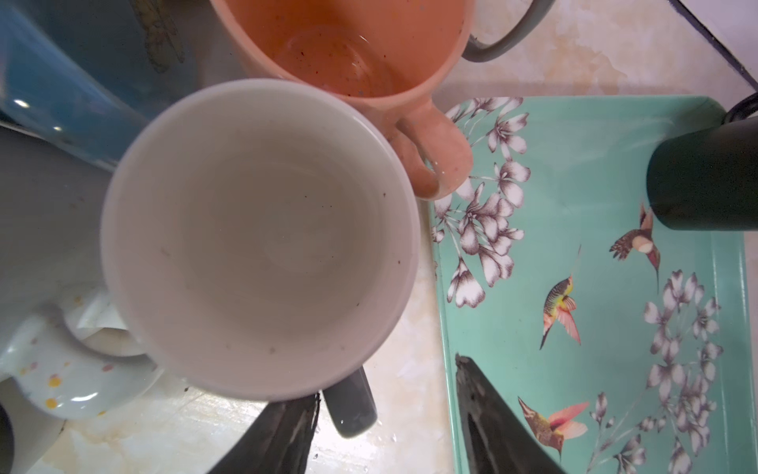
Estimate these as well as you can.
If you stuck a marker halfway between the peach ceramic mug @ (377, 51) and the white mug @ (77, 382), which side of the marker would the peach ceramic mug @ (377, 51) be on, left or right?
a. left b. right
b
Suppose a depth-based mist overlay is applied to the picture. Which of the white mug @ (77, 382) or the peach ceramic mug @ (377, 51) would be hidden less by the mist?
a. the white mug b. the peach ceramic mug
a
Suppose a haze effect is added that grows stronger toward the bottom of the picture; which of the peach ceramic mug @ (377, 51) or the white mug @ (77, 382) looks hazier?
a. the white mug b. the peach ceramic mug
a
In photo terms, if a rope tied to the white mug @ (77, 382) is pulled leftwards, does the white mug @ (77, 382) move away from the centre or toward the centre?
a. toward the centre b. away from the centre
b
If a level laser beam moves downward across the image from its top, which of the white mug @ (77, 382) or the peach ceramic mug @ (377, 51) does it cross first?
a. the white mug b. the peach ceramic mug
b
